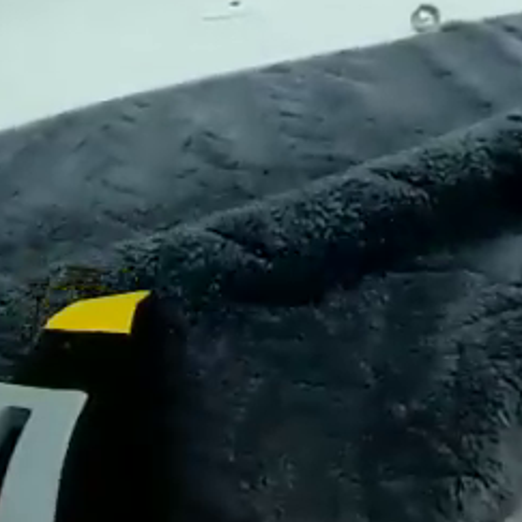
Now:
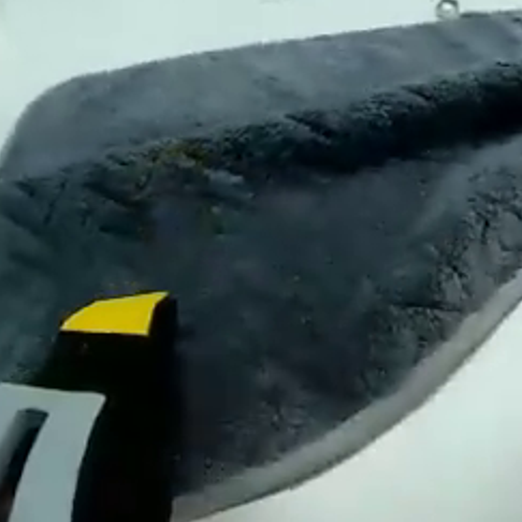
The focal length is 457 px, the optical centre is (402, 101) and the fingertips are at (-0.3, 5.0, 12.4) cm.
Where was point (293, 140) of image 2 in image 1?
[221, 266]
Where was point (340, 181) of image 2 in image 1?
[300, 316]
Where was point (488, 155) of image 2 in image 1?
[513, 255]
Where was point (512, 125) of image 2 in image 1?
out of view
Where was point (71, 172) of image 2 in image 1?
out of view
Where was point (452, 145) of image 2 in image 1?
[456, 245]
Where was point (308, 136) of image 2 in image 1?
[241, 259]
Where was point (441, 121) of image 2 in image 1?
[437, 213]
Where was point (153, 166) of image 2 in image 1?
[38, 308]
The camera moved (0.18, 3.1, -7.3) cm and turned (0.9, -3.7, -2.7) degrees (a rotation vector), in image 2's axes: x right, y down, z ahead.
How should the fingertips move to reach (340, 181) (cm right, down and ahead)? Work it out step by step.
Match in image 1: (300, 316)
Lens distortion: too large to triangulate
Estimated depth ≈ 19.7 cm
Right of the camera = (x − centre x) × depth ÷ focal length = (340 − 402) × 19.7 ÷ 457 = -2.7 cm
Down from the camera = (y − centre y) × depth ÷ focal length = (181 − 101) × 19.7 ÷ 457 = 3.4 cm
Offset = (right, down, depth) − fingertips = (-2.7, 3.4, 19.7) − (-0.3, 5.0, 12.4) = (-2.4, -1.6, 7.3) cm
If I closed now, would that point be between the fingertips? no
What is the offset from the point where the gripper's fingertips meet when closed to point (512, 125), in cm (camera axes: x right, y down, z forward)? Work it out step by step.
Match in image 1: out of view, so can't triangulate
Estimated depth ≈ 23.2 cm
Right of the camera = (x − centre x) × depth ÷ focal length = (512 − 402) × 23.2 ÷ 457 = 5.6 cm
Down from the camera = (y − centre y) × depth ÷ focal length = (125 − 101) × 23.2 ÷ 457 = 1.2 cm
Offset = (right, down, depth) − fingertips = (5.6, 1.2, 23.2) − (-0.3, 5.0, 12.4) = (5.9, -3.8, 10.8) cm
If I closed now, would that point be between the fingertips? no
